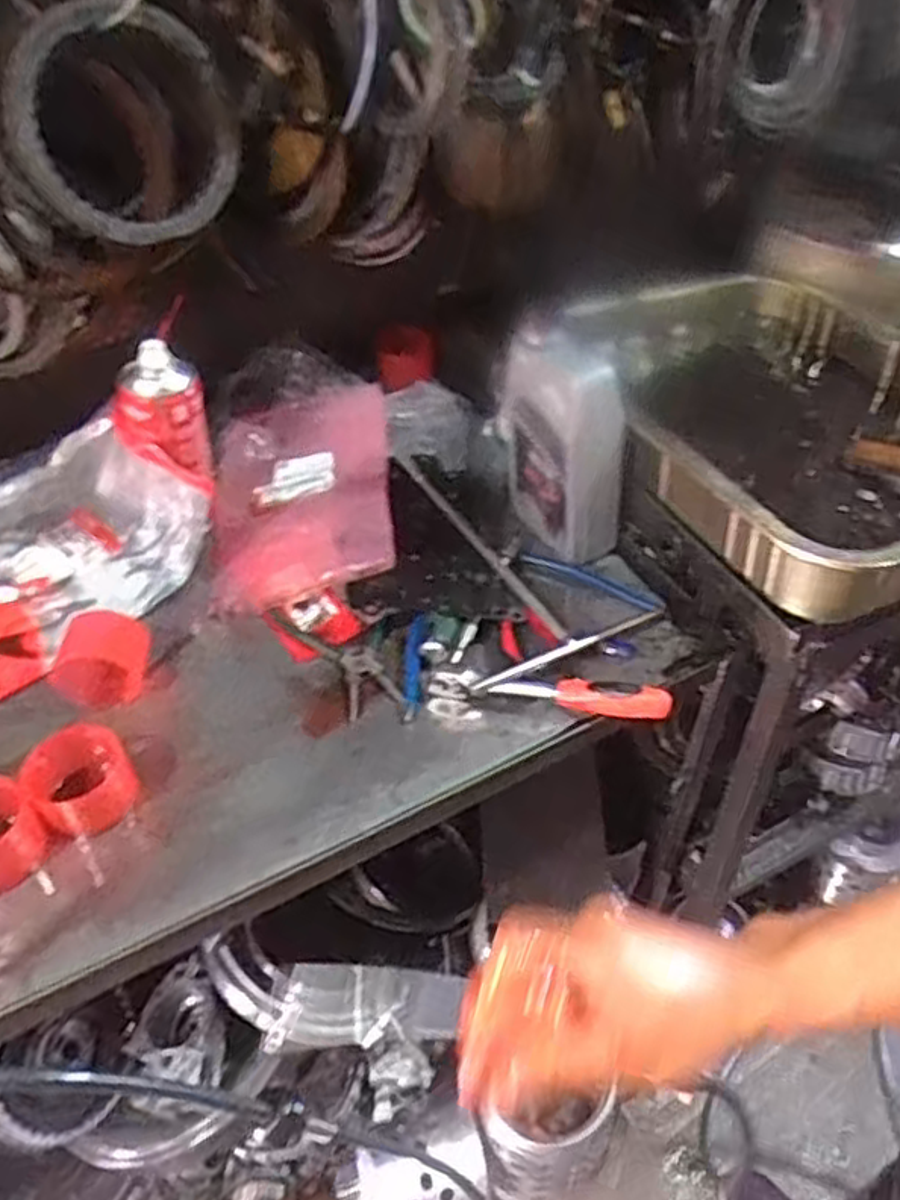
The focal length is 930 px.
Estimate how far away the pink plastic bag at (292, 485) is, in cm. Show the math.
Endpoints: (304, 398), (304, 602)
Real span ≈ 20.4 cm
Span in pixels = 602 − 398 = 204 px
Depth = focal length × real span ÷ span in pixels = 930 × 20.4 ÷ 204 = 93.0 cm
